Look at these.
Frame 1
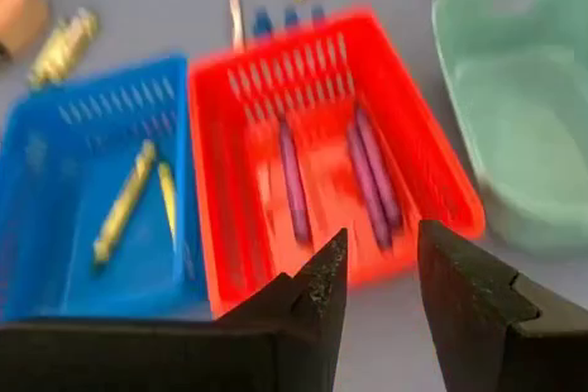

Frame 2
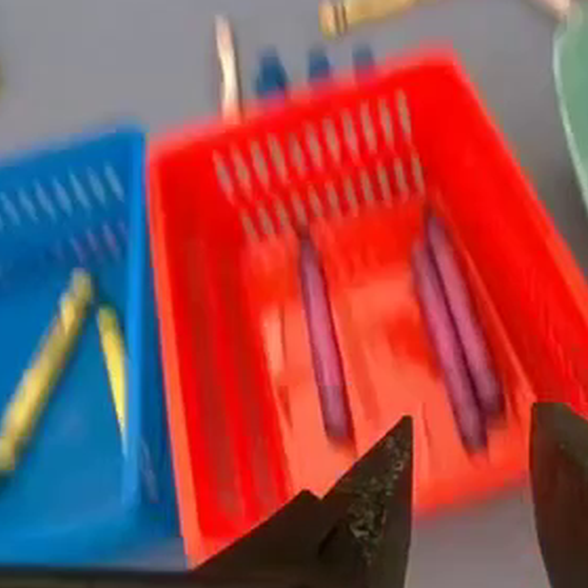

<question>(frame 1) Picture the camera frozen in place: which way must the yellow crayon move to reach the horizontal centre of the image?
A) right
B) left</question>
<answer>A</answer>
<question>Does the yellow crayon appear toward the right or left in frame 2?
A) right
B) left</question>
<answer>B</answer>
